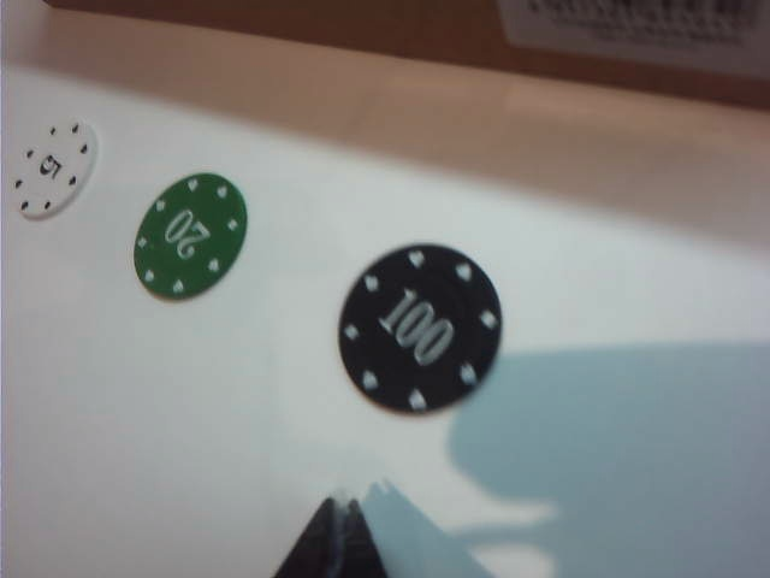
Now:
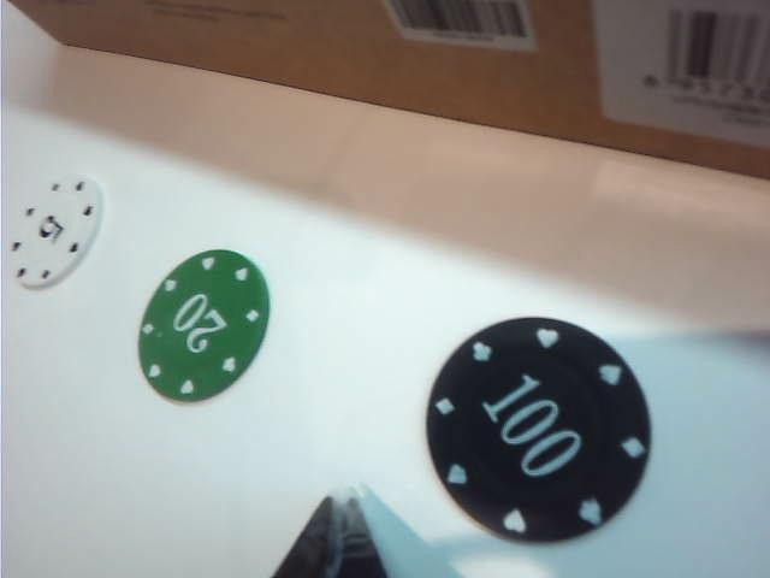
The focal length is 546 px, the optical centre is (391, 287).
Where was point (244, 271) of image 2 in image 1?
[224, 190]
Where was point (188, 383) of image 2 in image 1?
[178, 282]
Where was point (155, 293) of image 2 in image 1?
[148, 213]
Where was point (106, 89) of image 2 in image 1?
[97, 45]
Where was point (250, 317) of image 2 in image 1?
[231, 226]
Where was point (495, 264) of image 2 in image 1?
[428, 169]
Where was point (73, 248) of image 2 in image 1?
[72, 182]
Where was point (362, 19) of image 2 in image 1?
out of view
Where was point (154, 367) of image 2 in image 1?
[148, 273]
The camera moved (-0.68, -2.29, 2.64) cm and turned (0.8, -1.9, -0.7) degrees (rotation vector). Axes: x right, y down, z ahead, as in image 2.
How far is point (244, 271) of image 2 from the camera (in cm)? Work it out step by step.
Match in image 1: (224, 190)
Lens distortion: small
Corrected for the turn = (224, 190) rotated by (-0.8, 1.9, 0.7) degrees = (245, 197)
Parallax in y = 197 - 271 = -74 px
Pixels from centre = 197 - 287 = -90 px
Depth = (focal length × move down - pixels from centre × move ahead) / parallax = (546 × (-2.29) - (-90) × 2.64) / (-74) = (-1250.34 - (-237.6)) / (-74) = -1012.74 / (-74) = 13.7 cm
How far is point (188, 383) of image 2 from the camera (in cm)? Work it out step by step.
Match in image 1: (178, 282)
Lens distortion: small
Corrected for the turn = (178, 282) rotated by (-0.8, 1.9, 0.7) degrees = (199, 287)
Parallax in y = 287 - 383 = -96 px
Pixels from centre = 287 - 287 = 0 px
Depth = (focal length × move down - pixels from centre × move ahead) / parallax = (546 × (-2.29) - 0 × 2.64) / (-96) = (-1250.34 - 0) / (-96) = -1250.34 / (-96) = 13.0 cm
